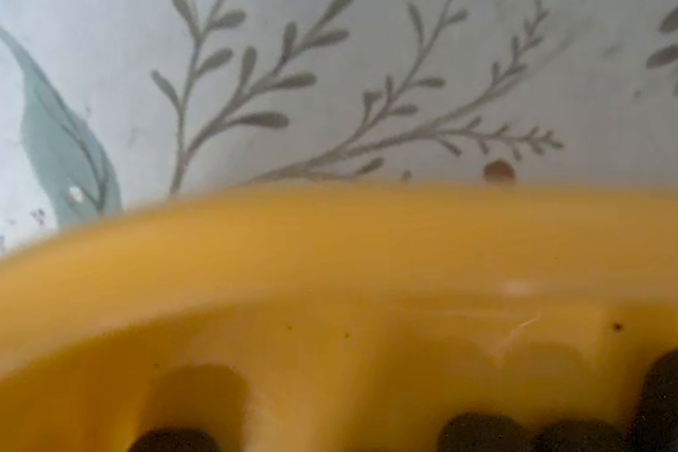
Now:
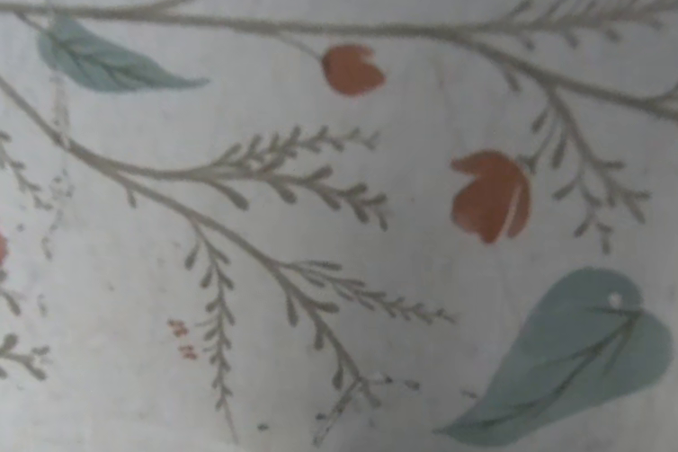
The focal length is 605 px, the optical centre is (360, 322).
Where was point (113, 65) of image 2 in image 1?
out of view
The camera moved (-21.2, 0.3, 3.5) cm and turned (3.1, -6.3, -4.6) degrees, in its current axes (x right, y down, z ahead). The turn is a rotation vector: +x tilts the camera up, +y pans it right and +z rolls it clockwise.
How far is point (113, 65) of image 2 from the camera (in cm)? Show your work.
Same point in image 1: out of view, so can't triangulate
Depth ≈ 8.4 cm
